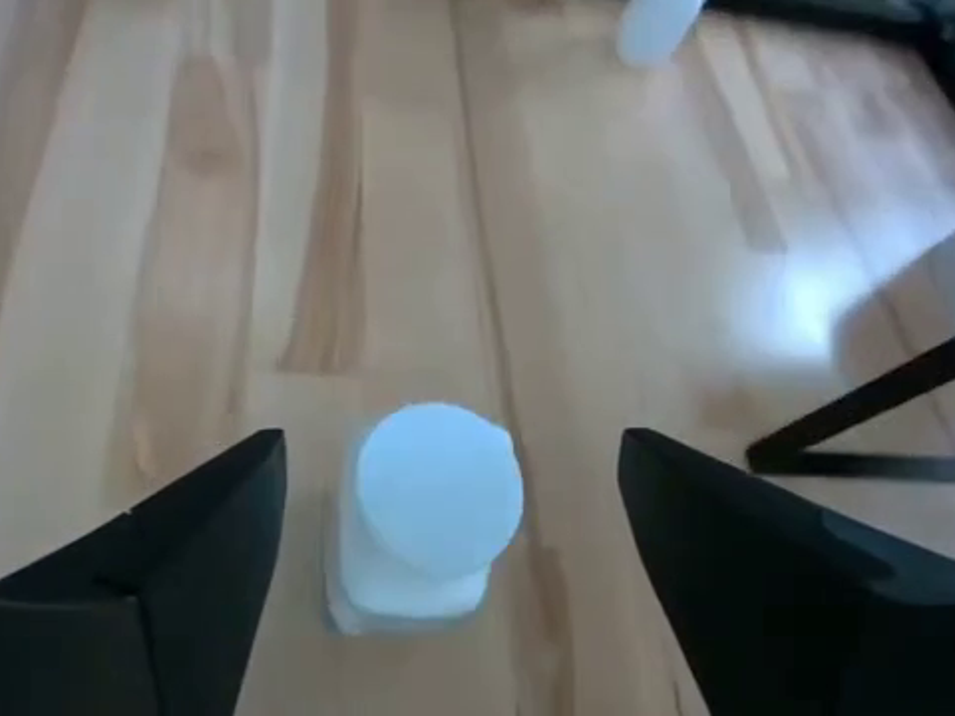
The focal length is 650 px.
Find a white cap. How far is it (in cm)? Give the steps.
Pixel: (436, 466)
Endpoints: (360, 448), (516, 526)
Apparent size = √((516 − 360)² + (526 − 448)²) = 174 px
Actual size ≈ 3.9 cm
Distance = focal length × actual size ÷ apparent size = 650 × 3.9 ÷ 174 = 14.6 cm
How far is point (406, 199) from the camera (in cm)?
29.9
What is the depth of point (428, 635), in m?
0.209
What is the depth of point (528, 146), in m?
0.335
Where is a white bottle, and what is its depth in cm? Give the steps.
Pixel: (661, 36)
Endpoints: (617, 33), (687, 33)
Apparent size = 687 − 617 = 70 px
Actual size ≈ 3.9 cm
Distance = focal length × actual size ÷ apparent size = 650 × 3.9 ÷ 70 = 36.2 cm
